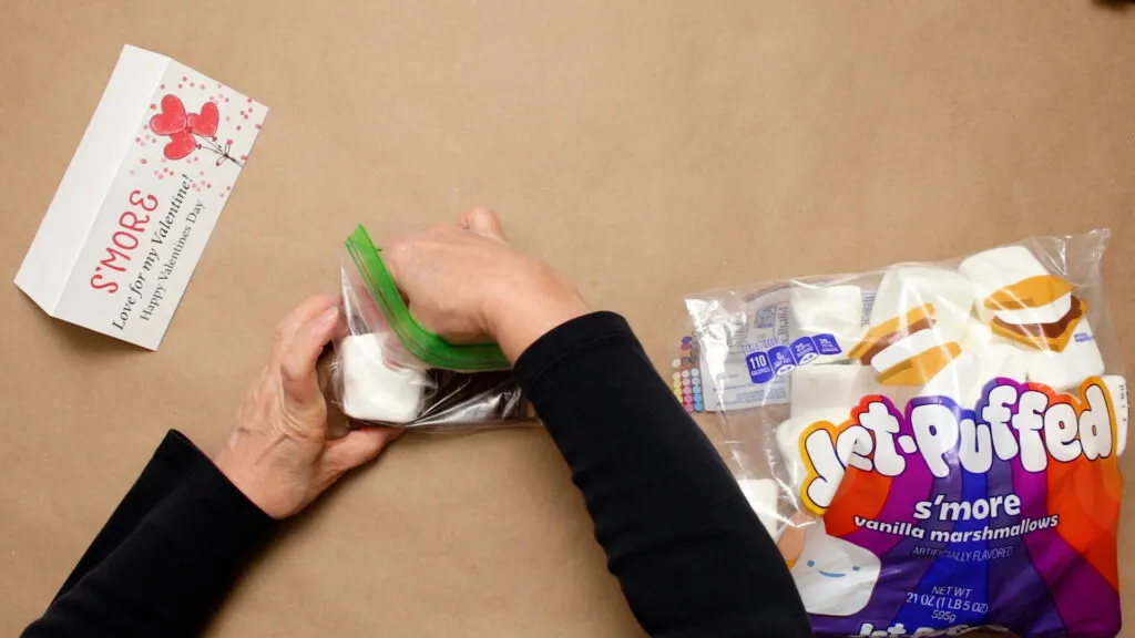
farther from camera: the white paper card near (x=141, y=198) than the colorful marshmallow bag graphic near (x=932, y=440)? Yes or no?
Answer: yes
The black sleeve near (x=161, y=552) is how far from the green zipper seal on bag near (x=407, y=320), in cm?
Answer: 18.4 centimetres
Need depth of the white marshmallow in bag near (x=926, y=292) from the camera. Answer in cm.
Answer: 59.0 centimetres
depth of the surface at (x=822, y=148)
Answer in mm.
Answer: 678 millimetres
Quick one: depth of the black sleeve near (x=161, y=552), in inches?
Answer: 23.4 inches
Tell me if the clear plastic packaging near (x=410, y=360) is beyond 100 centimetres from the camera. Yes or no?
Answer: no
